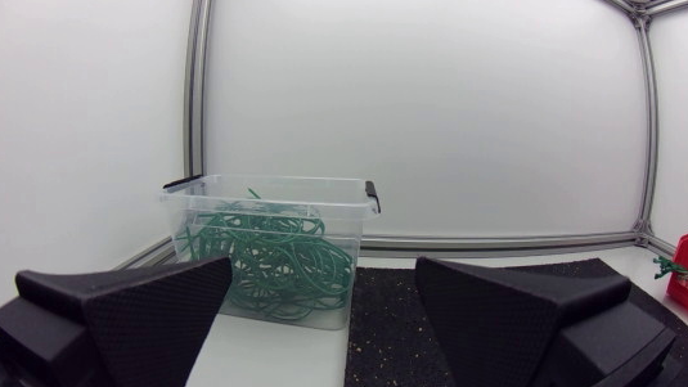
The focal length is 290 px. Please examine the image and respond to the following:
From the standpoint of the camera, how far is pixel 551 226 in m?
0.623

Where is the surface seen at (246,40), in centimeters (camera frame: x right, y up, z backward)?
(-22.0, 35.4, -57.9)

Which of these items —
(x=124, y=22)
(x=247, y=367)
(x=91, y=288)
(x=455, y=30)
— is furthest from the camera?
(x=455, y=30)

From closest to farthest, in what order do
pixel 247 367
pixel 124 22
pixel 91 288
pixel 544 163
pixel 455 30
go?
pixel 91 288, pixel 247 367, pixel 124 22, pixel 455 30, pixel 544 163

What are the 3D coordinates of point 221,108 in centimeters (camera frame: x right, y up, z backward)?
(-28.1, 19.7, -61.2)

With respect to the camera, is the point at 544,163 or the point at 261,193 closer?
the point at 261,193

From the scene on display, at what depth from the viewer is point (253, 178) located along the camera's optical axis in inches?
18.65

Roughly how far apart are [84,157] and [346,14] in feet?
1.907

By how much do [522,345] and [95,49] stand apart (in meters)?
0.538

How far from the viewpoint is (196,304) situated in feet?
0.246

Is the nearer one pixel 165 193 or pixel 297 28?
pixel 165 193

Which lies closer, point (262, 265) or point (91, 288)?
point (91, 288)

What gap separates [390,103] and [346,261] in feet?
1.280

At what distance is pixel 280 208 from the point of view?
30.5 cm

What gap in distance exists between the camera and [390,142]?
2.001ft

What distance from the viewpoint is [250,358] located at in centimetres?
28.5

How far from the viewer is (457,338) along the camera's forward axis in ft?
0.251

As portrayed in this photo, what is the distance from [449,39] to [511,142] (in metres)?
0.272

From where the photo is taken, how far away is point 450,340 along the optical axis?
80mm

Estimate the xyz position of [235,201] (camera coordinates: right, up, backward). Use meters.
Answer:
(-0.119, -0.009, -0.307)

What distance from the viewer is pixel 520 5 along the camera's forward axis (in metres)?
0.520

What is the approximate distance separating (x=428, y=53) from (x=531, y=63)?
0.273m

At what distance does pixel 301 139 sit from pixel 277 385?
48.7 cm
